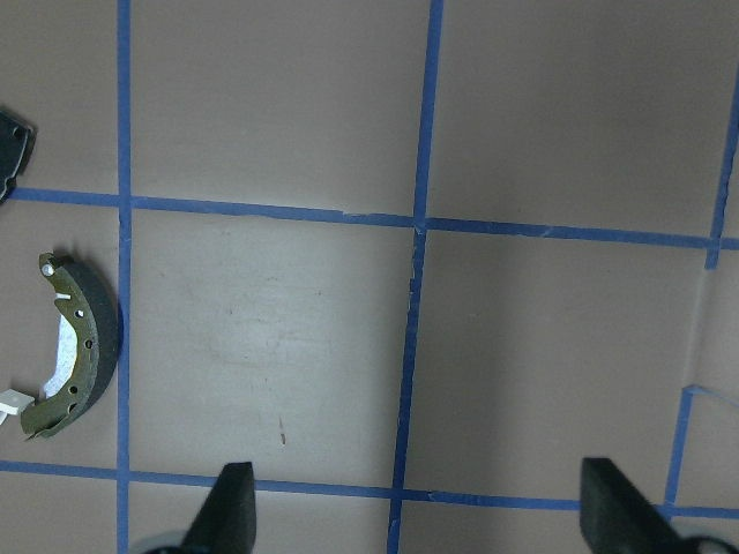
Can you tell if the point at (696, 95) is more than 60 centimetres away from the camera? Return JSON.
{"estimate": false}
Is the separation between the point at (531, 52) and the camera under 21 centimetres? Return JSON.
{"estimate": false}
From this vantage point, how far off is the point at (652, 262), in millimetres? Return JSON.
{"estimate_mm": 439}
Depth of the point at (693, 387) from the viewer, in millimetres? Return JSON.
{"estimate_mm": 455}
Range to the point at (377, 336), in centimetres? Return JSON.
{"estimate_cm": 45.0}
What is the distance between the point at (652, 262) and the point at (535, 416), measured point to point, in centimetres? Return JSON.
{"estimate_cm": 16.1}
